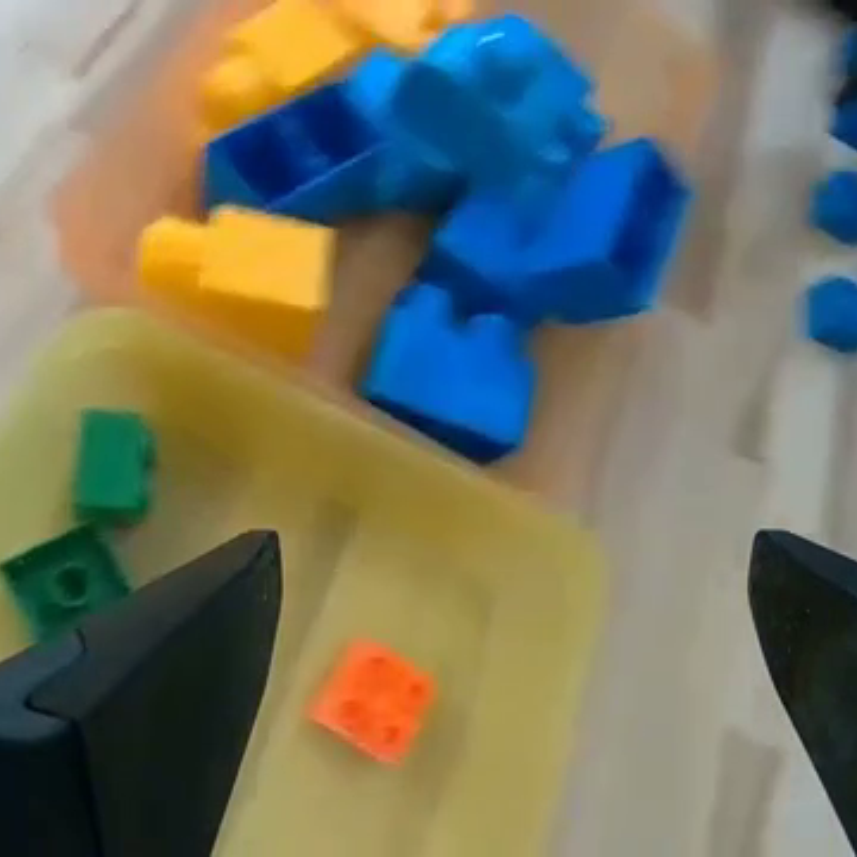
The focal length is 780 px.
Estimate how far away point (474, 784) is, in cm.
28.5
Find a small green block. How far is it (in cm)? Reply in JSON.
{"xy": [63, 579], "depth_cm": 23.9}
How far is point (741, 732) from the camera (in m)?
0.336
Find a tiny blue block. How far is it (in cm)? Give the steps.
Pixel: (451, 372)
Edges: (381, 334), (530, 409)
Size in pixels = sqrt((530 - 381)**2 + (409 - 334)**2) = 167 px
True size ~ 6.5 cm
Distance = focal length * true size / size in pixels = 780 * 6.5 / 167 = 30.4 cm
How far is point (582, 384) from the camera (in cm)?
35.9
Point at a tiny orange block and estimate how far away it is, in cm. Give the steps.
Pixel: (370, 705)
Edges: (333, 674), (420, 728)
Size in pixels = sqrt((420 - 333)**2 + (728 - 674)**2) = 102 px
True size ~ 3.5 cm
Distance = focal length * true size / size in pixels = 780 * 3.5 / 102 = 26.8 cm
